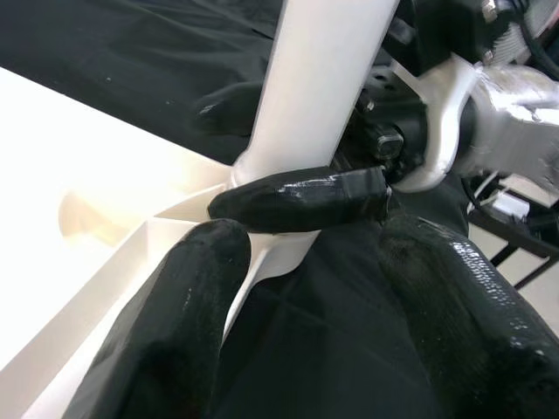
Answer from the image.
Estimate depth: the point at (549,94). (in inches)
Estimated at 7.6 inches.
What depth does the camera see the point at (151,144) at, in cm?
The point at (151,144) sits about 19.2 centimetres away.
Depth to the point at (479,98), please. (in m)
I'd say 0.184 metres.
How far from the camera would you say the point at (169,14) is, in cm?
Roughly 40.4 centimetres from the viewpoint.
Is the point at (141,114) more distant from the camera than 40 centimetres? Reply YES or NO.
NO
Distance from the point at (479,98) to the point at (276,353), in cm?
16.8 centimetres
